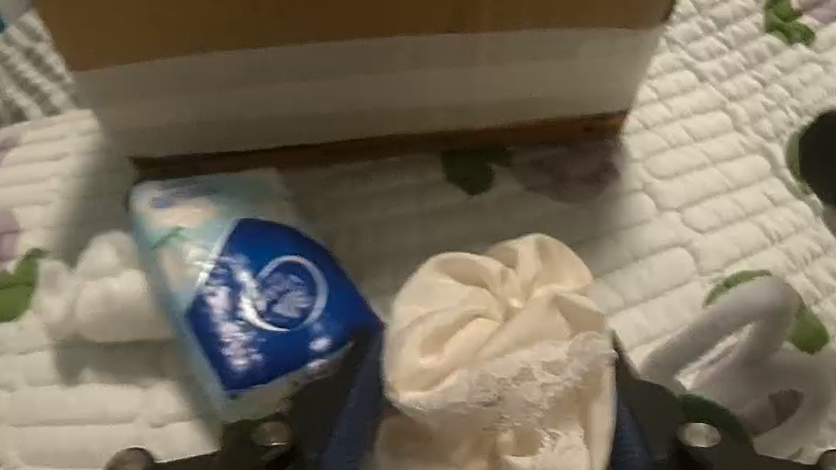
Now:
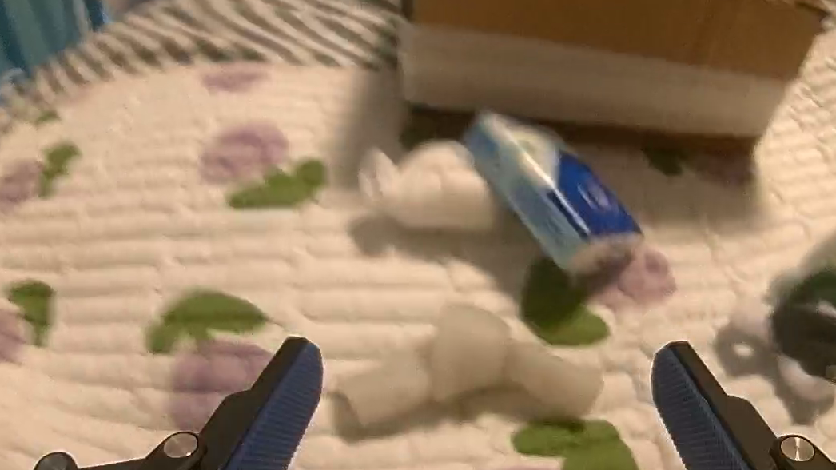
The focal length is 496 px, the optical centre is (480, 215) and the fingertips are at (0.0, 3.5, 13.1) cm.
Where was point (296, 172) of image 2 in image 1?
[18, 272]
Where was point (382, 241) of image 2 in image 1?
[81, 362]
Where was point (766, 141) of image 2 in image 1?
[643, 110]
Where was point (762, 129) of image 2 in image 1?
[629, 99]
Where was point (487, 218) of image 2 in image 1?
[166, 327]
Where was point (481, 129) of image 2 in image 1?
[135, 214]
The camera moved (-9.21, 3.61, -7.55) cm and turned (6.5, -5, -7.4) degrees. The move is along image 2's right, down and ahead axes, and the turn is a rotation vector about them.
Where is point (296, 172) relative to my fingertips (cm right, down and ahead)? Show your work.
Match in image 1: (18, 272)
Lens distortion: too large to triangulate
Depth: about 22.7 cm
Right of the camera: about -8.9 cm
Down from the camera: about -2.1 cm
From the fingertips = (right, down, depth) - fingertips = (-8.9, -2.1, 22.7) - (0.0, 3.5, 13.1) = (-8.9, -5.6, 9.6) cm
Is that point where the fingertips would close? no
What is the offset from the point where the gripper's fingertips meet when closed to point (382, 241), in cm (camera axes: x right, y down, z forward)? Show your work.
Match in image 1: (81, 362)
Lens distortion: too large to triangulate
Depth: about 20.6 cm
Right of the camera = (x - centre x) * depth / focal length = (382 - 480) * 20.6 / 496 = -4.1 cm
Down from the camera = (y - centre y) * depth / focal length = (241 - 215) * 20.6 / 496 = 1.1 cm
From the fingertips = (right, down, depth) - fingertips = (-4.1, 1.1, 20.6) - (0.0, 3.5, 13.1) = (-4.1, -2.4, 7.5) cm
Is that point where the fingertips would close? no
